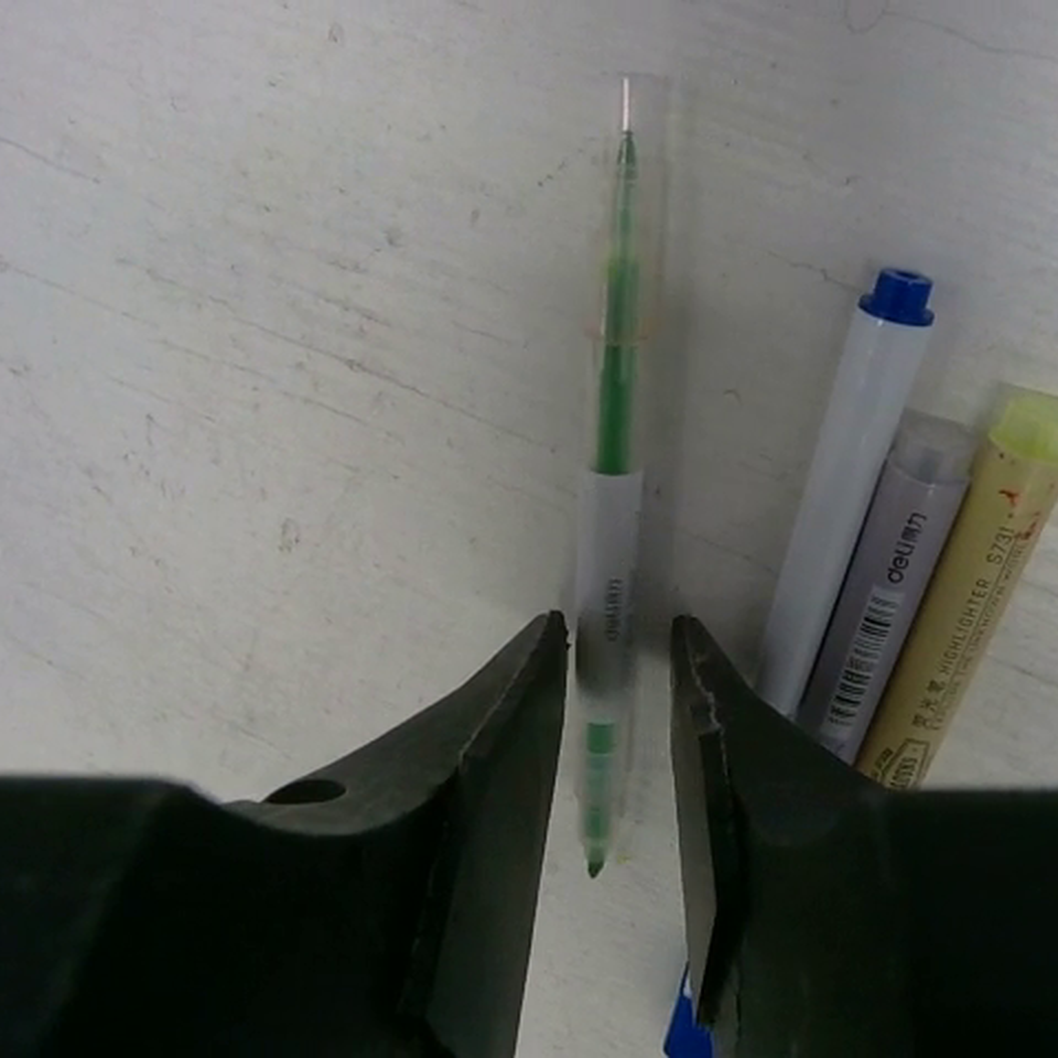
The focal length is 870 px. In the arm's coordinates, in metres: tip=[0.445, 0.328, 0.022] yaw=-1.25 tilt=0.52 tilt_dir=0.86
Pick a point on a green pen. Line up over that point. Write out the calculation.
Green pen: at (611, 497)
Going straight down, the gripper lands at: (616, 637)
Gap right in the image ≈ 0.001 m
Gap up in the image ≈ 0.027 m
Image right, in the arm's axes = (cos(yaw), sin(yaw)) = (cos(-1.25), sin(-1.25)) = (0.315, -0.949)
Image up, in the arm's axes = (-sin(yaw), cos(yaw)) = (0.949, 0.315)
Move = gap right × image right + gap up × image up = 0.001 × (0.315, -0.949) + 0.027 × (0.949, 0.315) = (0.026, 0.008) m
Goal = tip + move = (0.445, 0.328) + (0.026, 0.008) = (0.471, 0.336) m
Distance to move = √(0.026² + 0.008²) = 0.027 m
Already lined up (within 0.02 m)? 0.027 ≥ 0.02, so no
